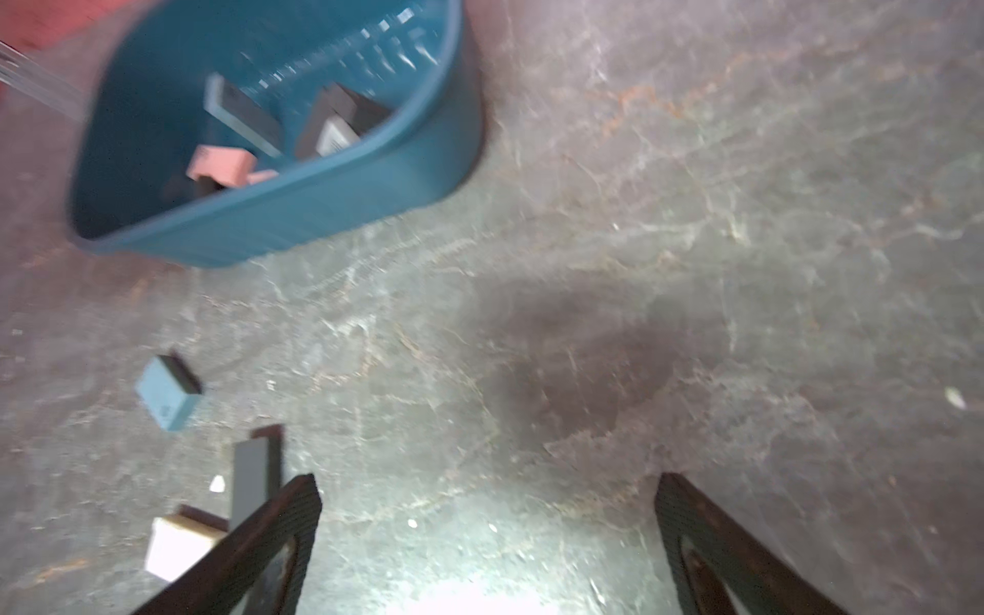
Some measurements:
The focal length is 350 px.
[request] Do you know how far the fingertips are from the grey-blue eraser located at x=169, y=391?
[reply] 23.0 centimeters
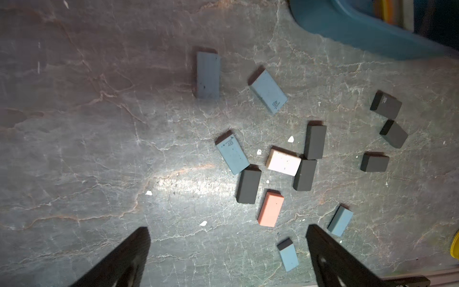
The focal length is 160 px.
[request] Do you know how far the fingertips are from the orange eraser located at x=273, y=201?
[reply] 14.6 centimeters
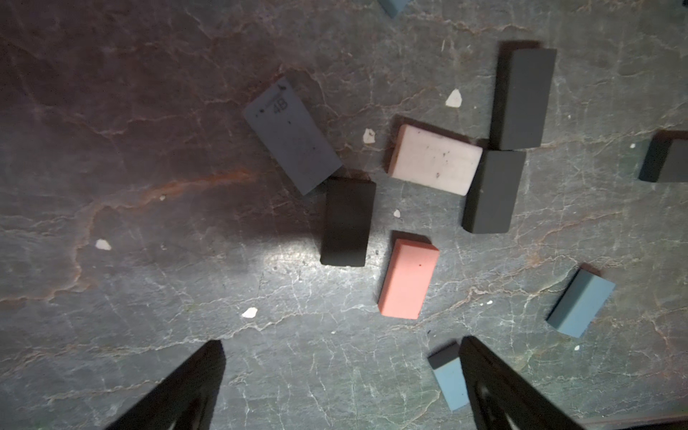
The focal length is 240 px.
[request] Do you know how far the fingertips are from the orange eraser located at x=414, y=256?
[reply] 6.6 centimeters
